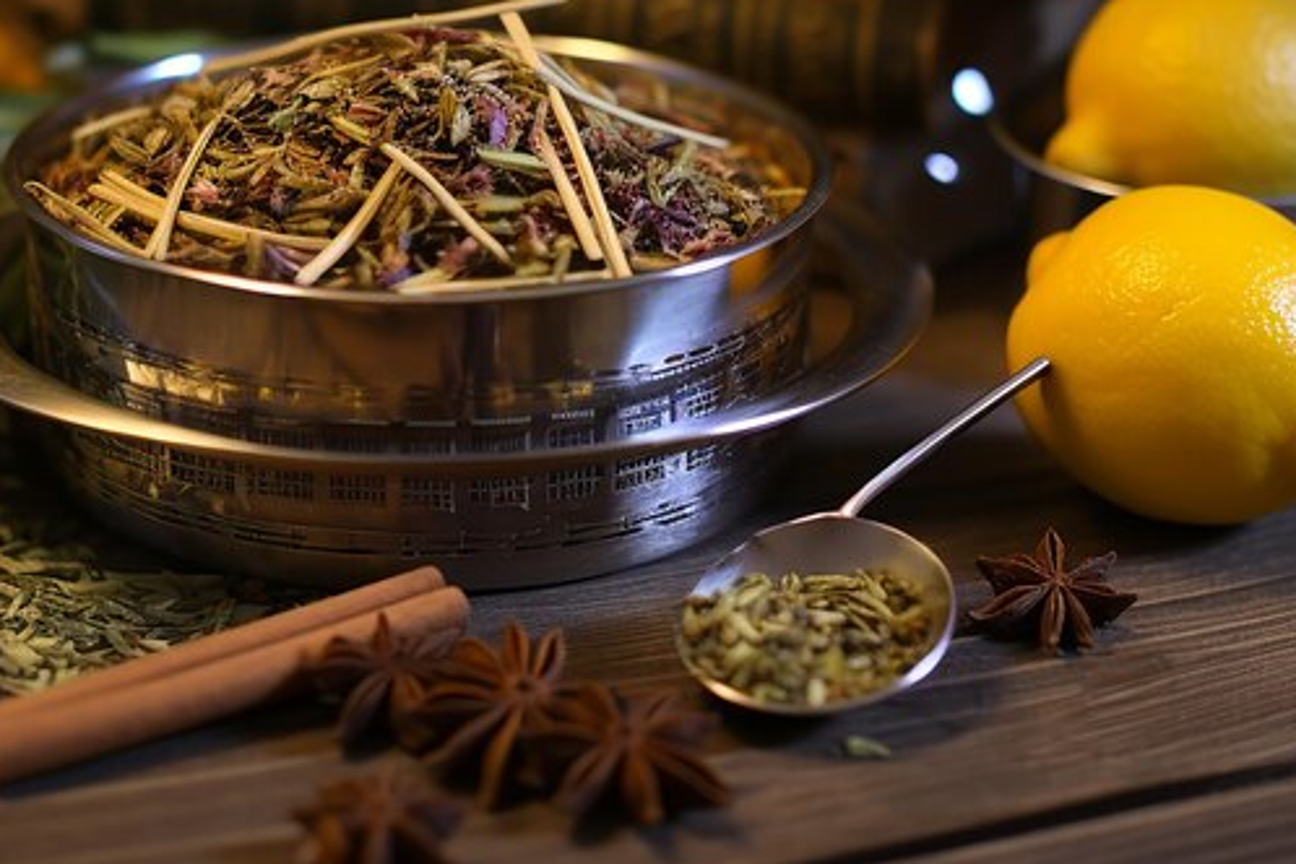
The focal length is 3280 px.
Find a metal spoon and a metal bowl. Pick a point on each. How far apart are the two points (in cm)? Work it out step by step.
Metal spoon: at (854, 555), depth ≈ 54.9 cm
Metal bowl: at (435, 381), depth ≈ 53.2 cm
Offset in the image plane ≈ 7.6 cm
Depth offset = 54.9 − 53.2 = 1.7 cm
Straight-line distance = √(offset in the image plane² + depth offset²) = √(7.6² + 1.7²) = 7.8 cm
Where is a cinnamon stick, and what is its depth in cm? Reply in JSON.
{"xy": [201, 677], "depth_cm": 51.7}
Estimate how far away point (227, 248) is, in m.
0.55
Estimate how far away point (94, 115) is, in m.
0.62
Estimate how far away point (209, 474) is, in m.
0.55
